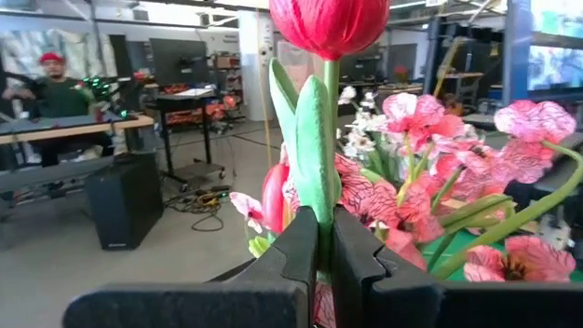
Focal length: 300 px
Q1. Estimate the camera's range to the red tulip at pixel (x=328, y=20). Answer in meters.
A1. Estimated at 0.10 m.

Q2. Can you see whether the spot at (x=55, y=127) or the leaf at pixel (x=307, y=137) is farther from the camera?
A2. Probably the spot at (x=55, y=127).

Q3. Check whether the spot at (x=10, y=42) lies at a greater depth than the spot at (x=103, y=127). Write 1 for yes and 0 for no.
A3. 1

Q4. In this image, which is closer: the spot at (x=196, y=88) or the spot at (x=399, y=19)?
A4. The spot at (x=196, y=88) is closer to the camera.

